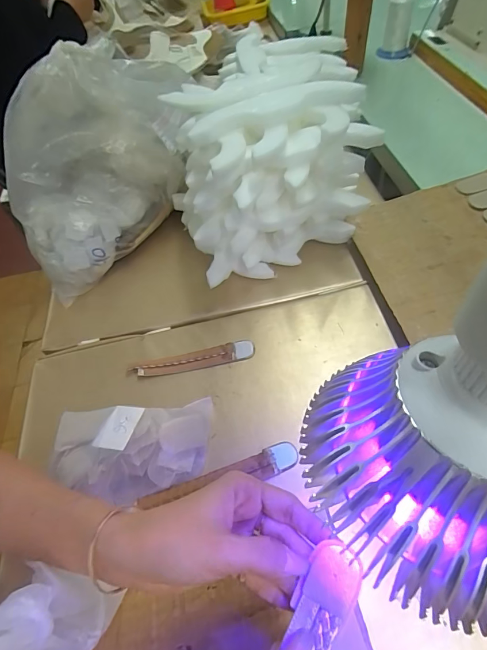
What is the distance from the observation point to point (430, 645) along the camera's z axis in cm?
27.2

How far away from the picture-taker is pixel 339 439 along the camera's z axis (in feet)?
0.402

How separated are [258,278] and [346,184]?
0.557ft

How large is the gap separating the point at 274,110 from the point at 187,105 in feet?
0.344

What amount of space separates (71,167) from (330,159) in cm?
33.3

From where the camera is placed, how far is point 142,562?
216 millimetres

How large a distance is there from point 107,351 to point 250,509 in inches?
11.63

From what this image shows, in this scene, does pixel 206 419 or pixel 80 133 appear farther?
pixel 80 133

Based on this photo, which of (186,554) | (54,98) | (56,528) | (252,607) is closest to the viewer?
(186,554)

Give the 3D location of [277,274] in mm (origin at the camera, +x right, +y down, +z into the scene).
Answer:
(49, -69, 511)

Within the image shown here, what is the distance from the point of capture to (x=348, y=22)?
652 millimetres

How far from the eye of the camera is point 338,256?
51.5 centimetres

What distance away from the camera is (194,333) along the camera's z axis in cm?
46.8

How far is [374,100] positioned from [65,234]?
0.793 metres

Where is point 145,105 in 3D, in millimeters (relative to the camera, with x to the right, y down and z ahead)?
(-118, -266, 458)

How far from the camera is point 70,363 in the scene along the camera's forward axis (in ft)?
1.521

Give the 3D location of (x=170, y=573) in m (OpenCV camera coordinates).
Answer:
(-0.042, 0.143, 0.212)

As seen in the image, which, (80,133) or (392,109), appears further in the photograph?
(392,109)

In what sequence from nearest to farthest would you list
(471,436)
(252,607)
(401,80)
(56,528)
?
(471,436)
(56,528)
(252,607)
(401,80)

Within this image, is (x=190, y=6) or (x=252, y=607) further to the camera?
(x=190, y=6)

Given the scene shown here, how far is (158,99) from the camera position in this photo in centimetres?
44.8

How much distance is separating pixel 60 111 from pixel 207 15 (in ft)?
2.409

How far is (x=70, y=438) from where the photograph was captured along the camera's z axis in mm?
378
